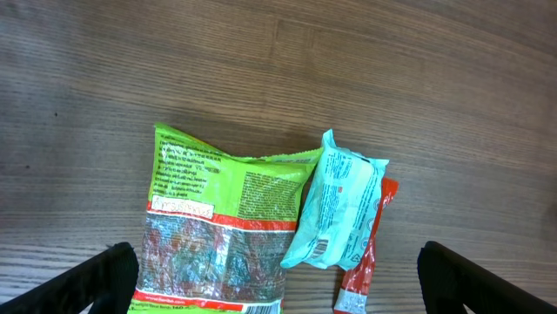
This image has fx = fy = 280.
(1) How far forward is the red stick pack, measured from the fingertips along where the gripper points? Use m. A rough figure will do. Format: JSON
Solution: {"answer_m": 0.13}
(2) How far must the end effector move forward until its tips are level with the green snack bag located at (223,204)? Use m. A rough figure will do. Format: JSON
Solution: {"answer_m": 0.12}
(3) To center the gripper on the red stick pack, go left or right? Format: JSON
Solution: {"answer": "right"}
(4) How far off are the gripper fingertips from the small barcode located at (319,249)? Use m. A rough figure will do. Format: JSON
Solution: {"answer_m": 0.16}
(5) In order to align with the green snack bag, should the arm translate left or right? Format: JSON
Solution: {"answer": "left"}
(6) Give the vertical distance between the gripper's pointing direction and the red stick pack in the hand-mounted camera view. Use m. A rough figure will do. Format: JSON Count up as positive.
Solution: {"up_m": -0.16}
